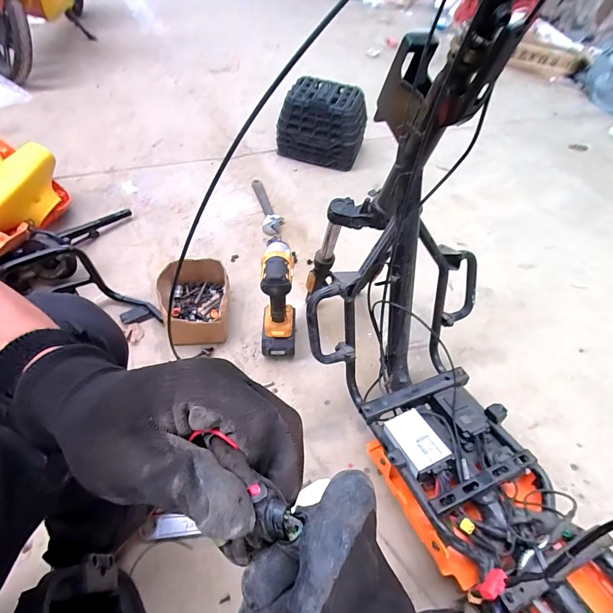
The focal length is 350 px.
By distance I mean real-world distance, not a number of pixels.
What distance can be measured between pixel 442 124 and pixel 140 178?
3.867ft

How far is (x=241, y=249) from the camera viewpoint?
1.025 meters

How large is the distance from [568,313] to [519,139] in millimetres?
1052

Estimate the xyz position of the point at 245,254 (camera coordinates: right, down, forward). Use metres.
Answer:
(-0.178, -0.153, 1.021)

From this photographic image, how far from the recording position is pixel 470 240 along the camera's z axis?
1133 millimetres

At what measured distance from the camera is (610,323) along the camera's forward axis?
0.964m

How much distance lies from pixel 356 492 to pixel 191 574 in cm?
58.8

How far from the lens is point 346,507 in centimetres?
13.9

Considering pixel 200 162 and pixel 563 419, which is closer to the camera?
pixel 563 419

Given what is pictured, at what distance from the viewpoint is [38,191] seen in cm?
101.1

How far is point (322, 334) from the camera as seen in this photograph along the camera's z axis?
900 mm

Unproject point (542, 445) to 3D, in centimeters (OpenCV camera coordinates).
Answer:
(50.3, 29.7, 74.2)

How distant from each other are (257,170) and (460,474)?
1158 mm

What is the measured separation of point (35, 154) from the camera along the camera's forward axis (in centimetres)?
100.4

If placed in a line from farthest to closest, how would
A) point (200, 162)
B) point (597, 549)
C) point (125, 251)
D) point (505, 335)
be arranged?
point (200, 162) > point (125, 251) > point (505, 335) > point (597, 549)

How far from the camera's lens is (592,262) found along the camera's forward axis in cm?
112.3

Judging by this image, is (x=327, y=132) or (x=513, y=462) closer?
(x=513, y=462)

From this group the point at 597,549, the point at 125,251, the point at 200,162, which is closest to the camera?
the point at 597,549

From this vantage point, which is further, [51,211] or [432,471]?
[51,211]

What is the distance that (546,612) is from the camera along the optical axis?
1.428ft

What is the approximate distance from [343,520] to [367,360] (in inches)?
27.70

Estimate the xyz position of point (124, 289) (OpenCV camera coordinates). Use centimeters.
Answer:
(-47.9, -4.5, 91.7)

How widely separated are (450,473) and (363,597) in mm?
524
